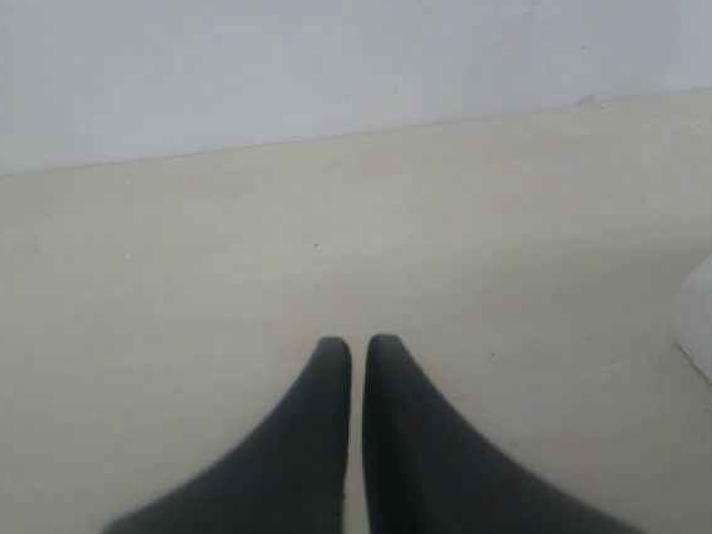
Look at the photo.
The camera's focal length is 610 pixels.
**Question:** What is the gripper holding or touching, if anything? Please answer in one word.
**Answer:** Nothing

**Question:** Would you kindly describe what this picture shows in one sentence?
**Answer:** Two dark gripper fingers extend over a mostly empty beige surface, with a pale wall-like area behind it and part of a white object at the right edge.

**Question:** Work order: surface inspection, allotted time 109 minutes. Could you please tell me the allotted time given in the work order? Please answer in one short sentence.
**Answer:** The allotted time is 109 minutes.

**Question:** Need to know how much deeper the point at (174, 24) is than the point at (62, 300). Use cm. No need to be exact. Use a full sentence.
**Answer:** The point at (174, 24) sits deeper in the scene than the point at (62, 300), by 13 centimetres.

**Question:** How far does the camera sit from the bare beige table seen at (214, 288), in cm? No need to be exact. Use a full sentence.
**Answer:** The distance from the camera to the bare beige table seen at (214, 288) comes out to 46 centimetres.

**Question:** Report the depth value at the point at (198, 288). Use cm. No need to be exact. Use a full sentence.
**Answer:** Along the camera's viewing axis, the point at (198, 288) is 46 centimetres out.

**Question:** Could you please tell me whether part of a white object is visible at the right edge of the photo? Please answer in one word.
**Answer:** Yes

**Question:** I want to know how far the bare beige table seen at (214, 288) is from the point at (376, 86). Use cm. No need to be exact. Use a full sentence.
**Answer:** The real-world distance between the bare beige table seen at (214, 288) and the point at (376, 86) is approximately 31 centimetres.

